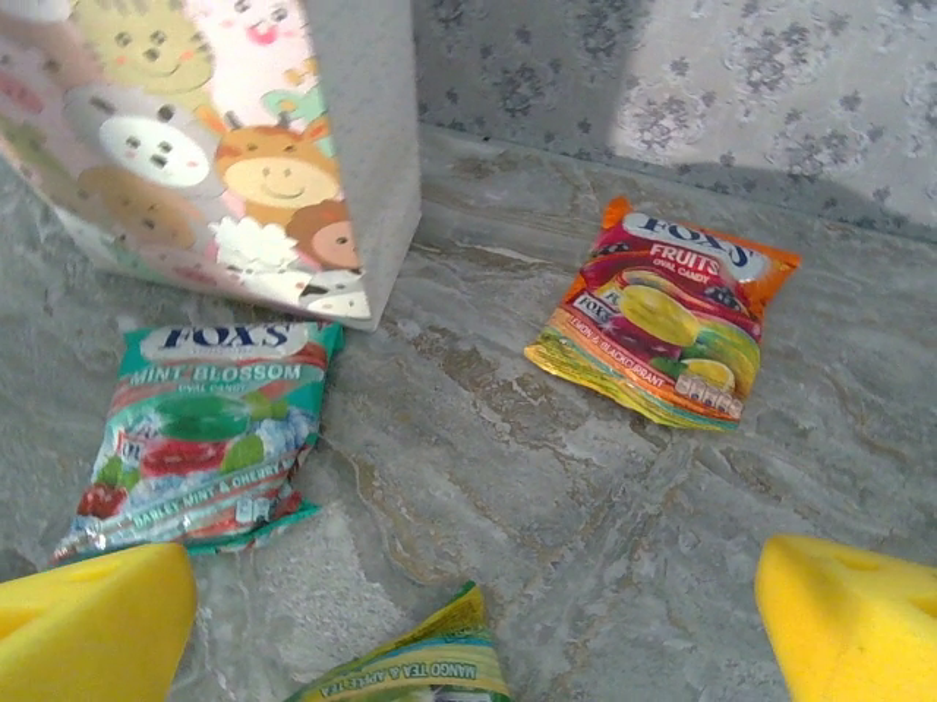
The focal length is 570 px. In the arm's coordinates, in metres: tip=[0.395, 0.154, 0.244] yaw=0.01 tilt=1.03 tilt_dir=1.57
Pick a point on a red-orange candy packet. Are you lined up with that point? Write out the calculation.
Red-orange candy packet: at (666, 313)
Where the gripper would land if lowered straight down: (473, 670)
Offset right in the picture ≈ 0.123 m
Offset up in the picture ≈ 0.189 m
Picture right, in the arm's axes = (cos(yaw), sin(yaw)) = (cos(0.01), sin(0.01)) = (1.000, 0.010)
Picture up, in the arm's axes = (-sin(yaw), cos(yaw)) = (-0.010, 1.000)
Move = offset right × picture right + offset up × picture up = 0.123 × (1.000, 0.010) + 0.189 × (-0.010, 1.000) = (0.121, 0.190) m
Goal = tip + move = (0.395, 0.154) + (0.121, 0.190) = (0.516, 0.344) m
Distance to move = √(0.121² + 0.190²) = 0.225 m
Lined up (within 0.02 m)? 0.225 ≥ 0.02, so no
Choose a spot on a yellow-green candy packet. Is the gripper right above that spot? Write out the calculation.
Yellow-green candy packet: at (417, 666)
Where the gripper would land if lowered straight down: (473, 670)
Offset right in the picture ≈ -0.024 m
Offset up in the picture ≈ 0.002 m
Picture right, in the arm's axes = (cos(yaw), sin(yaw)) = (cos(0.01), sin(0.01)) = (1.000, 0.010)
Picture up, in the arm's axes = (-sin(yaw), cos(yaw)) = (-0.010, 1.000)
Move = offset right × picture right + offset up × picture up = -0.024 × (1.000, 0.010) + 0.002 × (-0.010, 1.000) = (-0.024, 0.002) m
Goal = tip + move = (0.395, 0.154) + (-0.024, 0.002) = (0.371, 0.156) m
Distance to move = √((-0.024)² + 0.002²) = 0.024 m
Lined up (within 0.02 m)? 0.024 ≥ 0.02, so no
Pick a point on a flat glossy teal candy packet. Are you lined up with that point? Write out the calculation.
Flat glossy teal candy packet: at (207, 430)
Where the gripper would land if lowered straight down: (473, 670)
Offset right in the picture ≈ -0.140 m
Offset up in the picture ≈ 0.114 m
Picture right, in the arm's axes = (cos(yaw), sin(yaw)) = (cos(0.01), sin(0.01)) = (1.000, 0.010)
Picture up, in the arm's axes = (-sin(yaw), cos(yaw)) = (-0.010, 1.000)
Move = offset right × picture right + offset up × picture up = -0.140 × (1.000, 0.010) + 0.114 × (-0.010, 1.000) = (-0.141, 0.113) m
Goal = tip + move = (0.395, 0.154) + (-0.141, 0.113) = (0.254, 0.267) m
Distance to move = √((-0.141)² + 0.113²) = 0.181 m
Lined up (within 0.02 m)? 0.181 ≥ 0.02, so no
